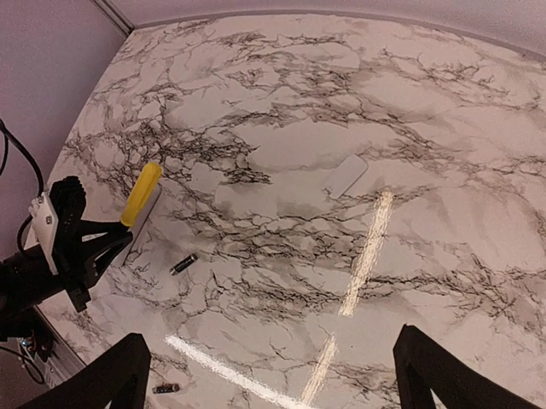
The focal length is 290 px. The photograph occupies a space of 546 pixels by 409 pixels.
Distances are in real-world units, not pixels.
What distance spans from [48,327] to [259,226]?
1.582ft

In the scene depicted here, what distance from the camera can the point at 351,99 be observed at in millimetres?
366

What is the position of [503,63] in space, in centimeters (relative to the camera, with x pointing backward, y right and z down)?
(-30.3, 35.3, -20.6)

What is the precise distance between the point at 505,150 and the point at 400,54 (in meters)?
0.20

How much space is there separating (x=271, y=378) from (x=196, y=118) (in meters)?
0.38

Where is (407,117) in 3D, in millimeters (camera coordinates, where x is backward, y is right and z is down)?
(-333, 179, -108)

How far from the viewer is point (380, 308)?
0.920ft

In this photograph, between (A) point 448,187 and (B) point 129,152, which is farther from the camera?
(B) point 129,152

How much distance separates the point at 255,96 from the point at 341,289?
11.58 inches

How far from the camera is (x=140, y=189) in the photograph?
11.21 inches

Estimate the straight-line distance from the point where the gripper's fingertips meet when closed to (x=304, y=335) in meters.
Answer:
0.23

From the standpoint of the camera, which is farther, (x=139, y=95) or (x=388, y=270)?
(x=139, y=95)

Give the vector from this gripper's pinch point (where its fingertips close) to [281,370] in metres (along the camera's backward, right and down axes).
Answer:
(-0.199, 0.014, 0.137)

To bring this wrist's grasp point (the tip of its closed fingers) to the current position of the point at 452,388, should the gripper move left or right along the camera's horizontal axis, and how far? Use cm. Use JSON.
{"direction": "right", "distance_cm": 4.8}

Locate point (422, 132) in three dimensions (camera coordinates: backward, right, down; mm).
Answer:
(-320, 192, -86)

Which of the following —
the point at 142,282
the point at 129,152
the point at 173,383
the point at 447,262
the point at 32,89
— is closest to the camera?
the point at 447,262

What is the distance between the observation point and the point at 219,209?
1.248ft

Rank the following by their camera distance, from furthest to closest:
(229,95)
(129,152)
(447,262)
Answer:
1. (129,152)
2. (229,95)
3. (447,262)

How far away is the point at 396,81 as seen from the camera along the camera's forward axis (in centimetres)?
35.3

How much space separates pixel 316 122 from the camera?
1.223 feet

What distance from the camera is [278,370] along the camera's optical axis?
0.964ft

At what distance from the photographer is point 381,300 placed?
0.28 meters

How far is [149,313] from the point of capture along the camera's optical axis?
0.37 metres

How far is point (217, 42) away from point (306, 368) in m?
0.55

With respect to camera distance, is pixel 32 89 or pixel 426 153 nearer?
pixel 426 153

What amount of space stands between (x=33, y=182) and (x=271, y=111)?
60.7 cm

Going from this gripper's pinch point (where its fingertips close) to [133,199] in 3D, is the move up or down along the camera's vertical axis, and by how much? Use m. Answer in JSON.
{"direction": "up", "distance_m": 0.054}
